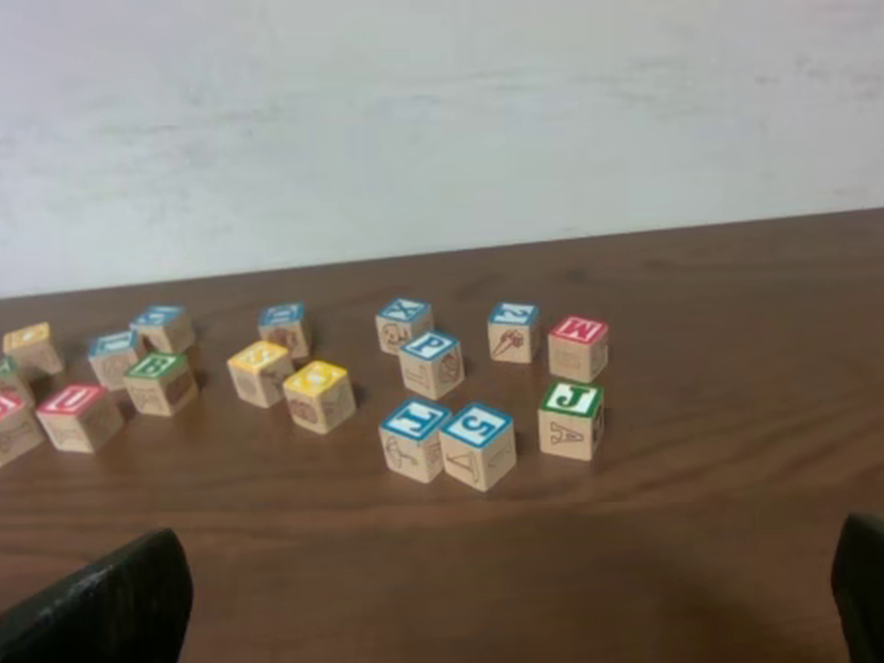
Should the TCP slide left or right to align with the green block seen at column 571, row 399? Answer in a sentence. The green block seen at column 571, row 399 lies to the gripper's right.
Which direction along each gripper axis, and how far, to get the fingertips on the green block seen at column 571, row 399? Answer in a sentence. Measured from the fingertips in the gripper's own frame, the green block seen at column 571, row 399 lies 3.9 cm right, 9.9 cm down and 23.7 cm forward.
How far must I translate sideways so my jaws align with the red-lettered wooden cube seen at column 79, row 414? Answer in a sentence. The off-center distance of the red-lettered wooden cube seen at column 79, row 414 from the gripper centerline is 25.4 cm left.
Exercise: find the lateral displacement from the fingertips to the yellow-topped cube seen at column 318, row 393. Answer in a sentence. The horizontal offset in the image from the tool tip to the yellow-topped cube seen at column 318, row 393 is 10.8 cm left.
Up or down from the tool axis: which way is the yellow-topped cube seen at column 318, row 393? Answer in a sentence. For pointing at the yellow-topped cube seen at column 318, row 393, the required vertical shift in the end effector's frame is down.
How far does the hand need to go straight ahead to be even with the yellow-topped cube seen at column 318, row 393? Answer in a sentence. Moving straight along its axis, the tool tip reaches the level of the yellow-topped cube seen at column 318, row 393 after 26.0 cm.
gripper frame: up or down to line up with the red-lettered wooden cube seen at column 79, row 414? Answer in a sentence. In the gripper frame, the vertical direction toward the red-lettered wooden cube seen at column 79, row 414 is down.
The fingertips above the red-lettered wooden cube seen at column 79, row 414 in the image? No.
